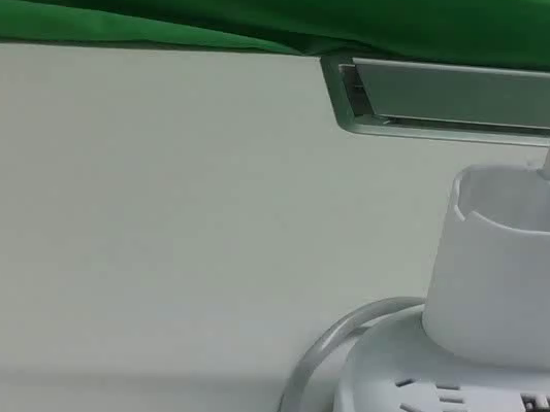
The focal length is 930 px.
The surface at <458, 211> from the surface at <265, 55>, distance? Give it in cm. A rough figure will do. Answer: 33
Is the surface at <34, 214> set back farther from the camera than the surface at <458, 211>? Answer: Yep
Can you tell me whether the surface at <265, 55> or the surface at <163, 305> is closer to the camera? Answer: surface at <163, 305>
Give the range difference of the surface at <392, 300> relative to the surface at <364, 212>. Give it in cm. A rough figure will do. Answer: -7
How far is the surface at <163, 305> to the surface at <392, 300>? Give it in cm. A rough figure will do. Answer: 10
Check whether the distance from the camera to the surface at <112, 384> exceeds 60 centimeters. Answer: Nope
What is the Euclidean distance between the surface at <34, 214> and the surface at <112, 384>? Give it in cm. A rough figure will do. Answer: 12
